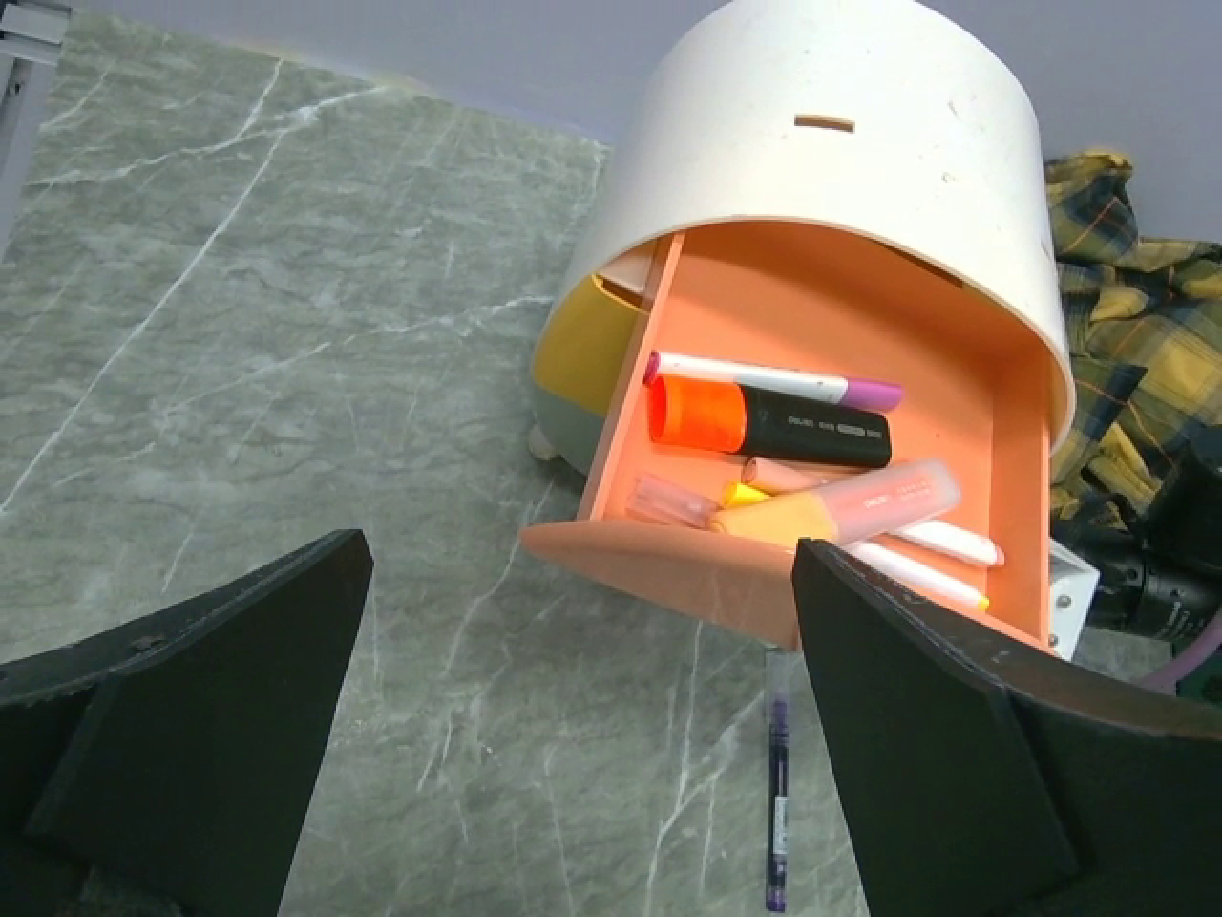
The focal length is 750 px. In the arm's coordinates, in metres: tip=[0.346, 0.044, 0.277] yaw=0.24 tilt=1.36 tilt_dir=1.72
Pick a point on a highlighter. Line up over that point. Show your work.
Highlighter: pixel (711, 415)
Going straight down, the gripper lands at: (394, 716)
Gap right in the picture ≈ 0.073 m
Gap up in the picture ≈ 0.085 m
Picture right, in the arm's axes = (cos(yaw), sin(yaw)) = (cos(0.24), sin(0.24)) = (0.971, 0.238)
Picture up, in the arm's axes = (-sin(yaw), cos(yaw)) = (-0.238, 0.971)
Move = gap right * picture right + gap up * picture up = 0.073 * (0.971, 0.238) + 0.085 * (-0.238, 0.971) = (0.051, 0.100) m
Goal = tip + move = (0.346, 0.044) + (0.051, 0.100) = (0.397, 0.144) m
Distance to move = sqrt(0.051^2 + 0.100^2) = 0.112 m
Lined up to begin with (within 0.02 m)? 0.112 >= 0.02, so no
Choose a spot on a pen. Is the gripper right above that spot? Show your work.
Pen: pixel (778, 692)
Going straight down, the gripper lands at: (394, 716)
Gap right in the picture ≈ 0.227 m
Gap up in the picture ≈ 0.029 m
Picture right, in the arm's axes = (cos(yaw), sin(yaw)) = (cos(0.24), sin(0.24)) = (0.971, 0.238)
Picture up, in the arm's axes = (-sin(yaw), cos(yaw)) = (-0.238, 0.971)
Move = gap right * picture right + gap up * picture up = 0.227 * (0.971, 0.238) + 0.029 * (-0.238, 0.971) = (0.214, 0.082) m
Goal = tip + move = (0.346, 0.044) + (0.214, 0.082) = (0.560, 0.126) m
Distance to move = sqrt(0.214^2 + 0.082^2) = 0.229 m
Lined up (within 0.02 m)? 0.229 >= 0.02, so no
